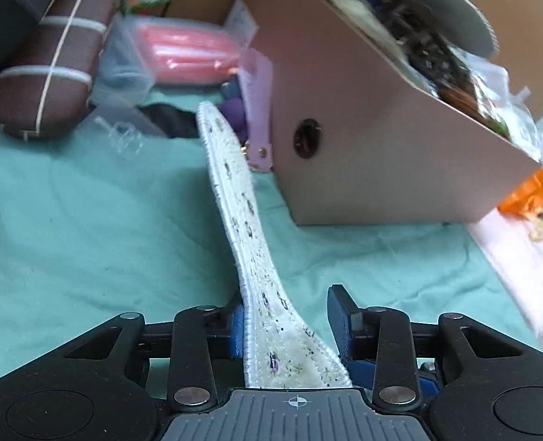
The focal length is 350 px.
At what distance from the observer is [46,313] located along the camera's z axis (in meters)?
0.12

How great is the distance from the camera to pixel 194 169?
21.0cm

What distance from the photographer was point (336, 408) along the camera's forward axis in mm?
58

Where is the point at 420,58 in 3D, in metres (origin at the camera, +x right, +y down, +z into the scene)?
(0.107, -0.118, 0.218)

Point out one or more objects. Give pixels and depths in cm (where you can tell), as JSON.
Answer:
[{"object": "insole", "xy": [243, 221], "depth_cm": 15.6}, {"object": "pink packet", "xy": [183, 53], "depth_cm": 24.4}, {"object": "black box", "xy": [0, 1]}, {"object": "beige box", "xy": [374, 137], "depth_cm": 17.9}, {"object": "brown striped pouch", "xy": [56, 48], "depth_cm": 15.2}]

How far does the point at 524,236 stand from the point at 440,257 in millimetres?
323

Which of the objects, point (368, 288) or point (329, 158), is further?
point (368, 288)

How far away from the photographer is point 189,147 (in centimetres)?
22.1

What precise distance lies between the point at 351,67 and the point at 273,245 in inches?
4.55

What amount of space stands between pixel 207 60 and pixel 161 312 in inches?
7.87

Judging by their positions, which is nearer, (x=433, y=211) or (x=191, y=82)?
(x=191, y=82)

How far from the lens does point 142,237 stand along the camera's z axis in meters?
0.17

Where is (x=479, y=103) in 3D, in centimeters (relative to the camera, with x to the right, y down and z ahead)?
(15.0, -8.5, 21.2)

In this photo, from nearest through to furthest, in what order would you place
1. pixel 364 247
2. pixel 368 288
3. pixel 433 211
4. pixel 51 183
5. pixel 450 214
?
pixel 51 183, pixel 368 288, pixel 364 247, pixel 433 211, pixel 450 214

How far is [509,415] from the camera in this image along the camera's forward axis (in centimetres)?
4.6

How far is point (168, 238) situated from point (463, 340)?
0.15m

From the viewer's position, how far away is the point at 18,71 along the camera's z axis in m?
0.14

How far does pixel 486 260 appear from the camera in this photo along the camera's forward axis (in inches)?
13.65
